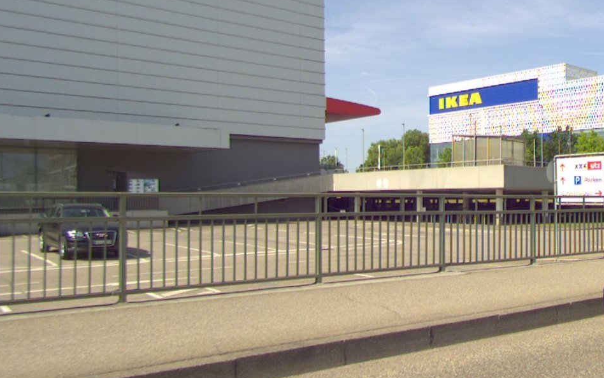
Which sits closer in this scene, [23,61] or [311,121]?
[23,61]

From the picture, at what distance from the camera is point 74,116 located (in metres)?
40.8

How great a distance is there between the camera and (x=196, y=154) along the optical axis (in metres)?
45.4

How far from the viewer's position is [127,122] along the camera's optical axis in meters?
42.4

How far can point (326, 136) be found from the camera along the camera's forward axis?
165ft

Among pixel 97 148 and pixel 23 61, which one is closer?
pixel 23 61

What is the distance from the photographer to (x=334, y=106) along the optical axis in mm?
50846

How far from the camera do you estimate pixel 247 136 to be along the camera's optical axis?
46956mm

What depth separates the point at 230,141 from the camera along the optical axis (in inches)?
1845

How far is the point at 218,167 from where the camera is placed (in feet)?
152

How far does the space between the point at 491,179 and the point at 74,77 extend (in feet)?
83.6

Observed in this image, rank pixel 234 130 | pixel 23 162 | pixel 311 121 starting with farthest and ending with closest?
pixel 311 121, pixel 234 130, pixel 23 162

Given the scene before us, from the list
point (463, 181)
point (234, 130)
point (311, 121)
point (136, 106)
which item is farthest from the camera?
point (311, 121)

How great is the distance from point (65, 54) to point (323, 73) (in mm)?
18316

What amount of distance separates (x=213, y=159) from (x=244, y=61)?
7100 millimetres

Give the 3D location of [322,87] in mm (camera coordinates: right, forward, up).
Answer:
(1768, 50272, 7668)

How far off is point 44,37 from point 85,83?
3148 mm

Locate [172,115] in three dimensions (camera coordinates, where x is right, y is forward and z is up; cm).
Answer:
(-830, 4384, 466)

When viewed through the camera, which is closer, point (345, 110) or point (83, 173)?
point (83, 173)

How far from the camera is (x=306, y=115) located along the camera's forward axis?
162 feet

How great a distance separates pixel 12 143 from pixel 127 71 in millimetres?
7676

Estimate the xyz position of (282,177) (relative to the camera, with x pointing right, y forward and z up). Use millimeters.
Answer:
(-1301, 49004, 830)

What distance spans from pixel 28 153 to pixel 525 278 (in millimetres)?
36525
